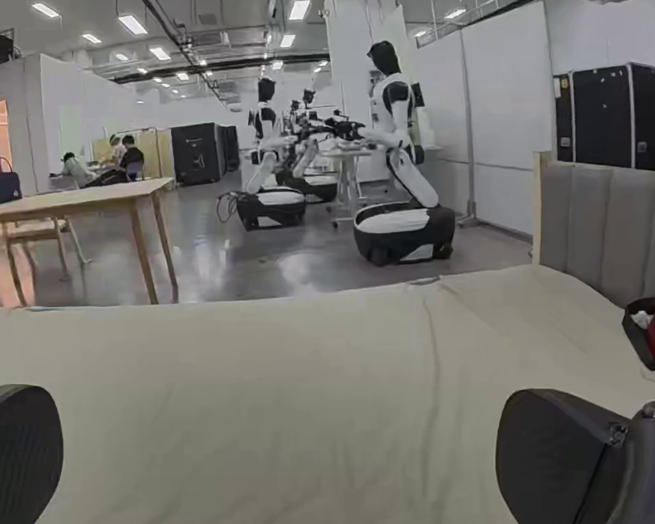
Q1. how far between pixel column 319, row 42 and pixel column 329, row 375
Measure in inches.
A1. It's about 332.2in.

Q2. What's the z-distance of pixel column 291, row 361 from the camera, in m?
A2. 0.836m from the camera.

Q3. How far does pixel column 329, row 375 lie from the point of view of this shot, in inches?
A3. Maybe 30.8in.

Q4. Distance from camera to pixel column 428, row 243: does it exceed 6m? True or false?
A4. false

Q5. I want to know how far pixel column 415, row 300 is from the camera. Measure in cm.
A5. Maybe 110.2cm.

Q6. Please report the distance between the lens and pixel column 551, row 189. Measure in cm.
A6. It's roughly 111.1cm from the lens.

